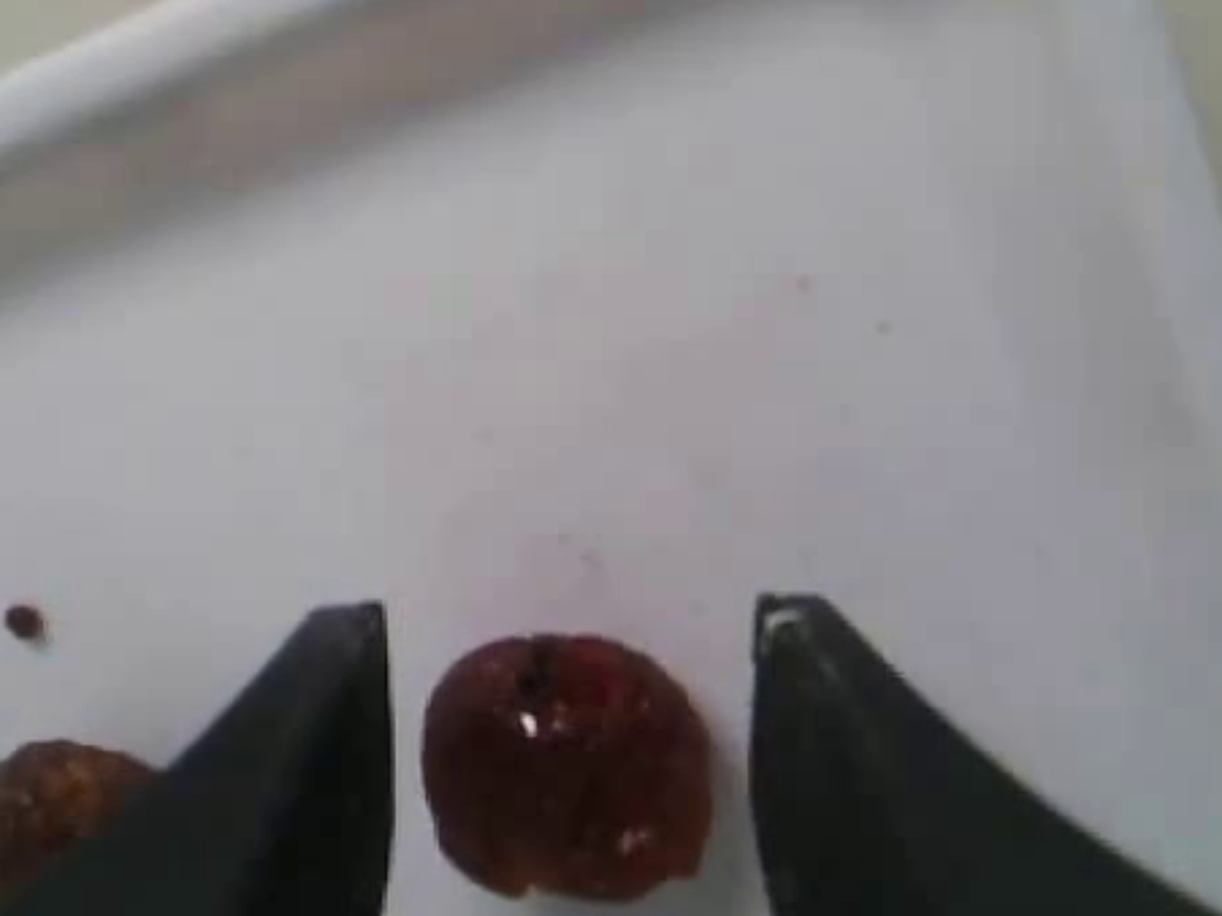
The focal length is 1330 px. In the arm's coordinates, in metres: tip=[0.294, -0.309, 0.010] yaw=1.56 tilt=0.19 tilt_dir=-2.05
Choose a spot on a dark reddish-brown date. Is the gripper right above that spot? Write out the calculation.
Dark reddish-brown date: at (567, 762)
Where the gripper would land: (590, 637)
Error right in the image: about -0.001 m
Error up in the image: about -0.009 m
Image right, in the arm's axes = (cos(yaw), sin(yaw)) = (cos(1.56), sin(1.56)) = (0.011, 1.000)
Image up, in the arm's axes = (-sin(yaw), cos(yaw)) = (-1.000, 0.011)
Move = error right * image right + error up * image up = -0.001 * (0.011, 1.000) + (-0.009) * (-1.000, 0.011) = (0.009, -0.001) m
Goal = tip + move = (0.294, -0.309) + (0.009, -0.001) = (0.303, -0.310) m
Distance to move = sqrt(0.009^2 + (-0.001)^2) = 0.009 m
Lined up (within 0.02 m)? 0.009 < 0.02, so yes
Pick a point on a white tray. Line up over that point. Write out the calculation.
White tray: at (776, 242)
Where the gripper would land: (590, 637)
Error right in the image: about 0.017 m
Error up in the image: about 0.037 m
Image right, in the arm's axes = (cos(yaw), sin(yaw)) = (cos(1.56), sin(1.56)) = (0.011, 1.000)
Image up, in the arm's axes = (-sin(yaw), cos(yaw)) = (-1.000, 0.011)
Move = error right * image right + error up * image up = 0.017 * (0.011, 1.000) + 0.037 * (-1.000, 0.011) = (-0.037, 0.017) m
Goal = tip + move = (0.294, -0.309) + (-0.037, 0.017) = (0.257, -0.292) m
Distance to move = sqrt((-0.037)^2 + 0.017^2) = 0.041 m
Lined up to begin with (within 0.02 m)? 0.041 >= 0.02, so no
